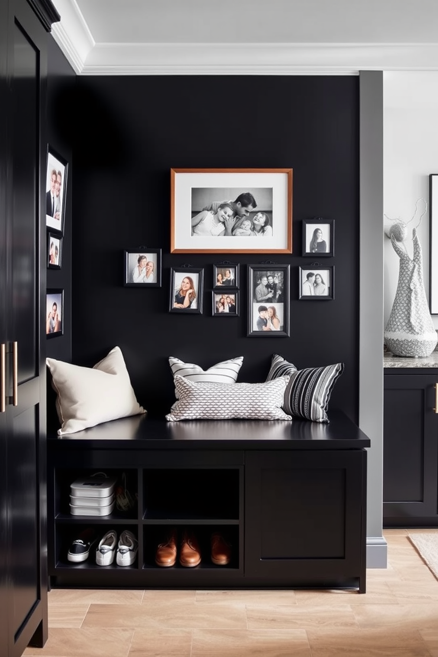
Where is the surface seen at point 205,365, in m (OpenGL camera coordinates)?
(-0.08, -0.20, -3.11)

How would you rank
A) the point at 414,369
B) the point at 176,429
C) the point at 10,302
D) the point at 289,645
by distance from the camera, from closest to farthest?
the point at 10,302, the point at 289,645, the point at 176,429, the point at 414,369

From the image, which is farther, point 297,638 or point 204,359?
point 204,359

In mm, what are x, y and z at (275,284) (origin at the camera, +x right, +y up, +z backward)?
(301, 235, -3080)

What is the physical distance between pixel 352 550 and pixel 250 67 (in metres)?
2.43

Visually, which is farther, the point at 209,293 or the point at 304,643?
the point at 209,293

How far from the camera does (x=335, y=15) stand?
105 inches

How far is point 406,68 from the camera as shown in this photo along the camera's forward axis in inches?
117

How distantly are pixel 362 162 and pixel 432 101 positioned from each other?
3.00 feet

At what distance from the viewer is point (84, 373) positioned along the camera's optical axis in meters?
2.72

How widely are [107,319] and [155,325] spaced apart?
0.86 feet

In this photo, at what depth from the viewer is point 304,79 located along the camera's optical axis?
9.93 feet

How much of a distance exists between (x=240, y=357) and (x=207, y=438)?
67 centimetres

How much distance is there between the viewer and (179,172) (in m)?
3.03

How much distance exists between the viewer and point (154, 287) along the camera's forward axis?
3.09 meters

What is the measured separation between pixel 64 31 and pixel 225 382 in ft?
6.06

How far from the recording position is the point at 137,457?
2.54 m

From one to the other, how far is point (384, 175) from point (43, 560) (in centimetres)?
304

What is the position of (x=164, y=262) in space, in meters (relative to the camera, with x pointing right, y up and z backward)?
(-0.29, 0.35, -3.08)

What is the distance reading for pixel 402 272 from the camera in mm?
3514

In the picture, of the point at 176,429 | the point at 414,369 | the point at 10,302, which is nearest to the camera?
the point at 10,302

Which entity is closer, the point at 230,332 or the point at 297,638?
the point at 297,638

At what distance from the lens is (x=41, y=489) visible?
213 cm
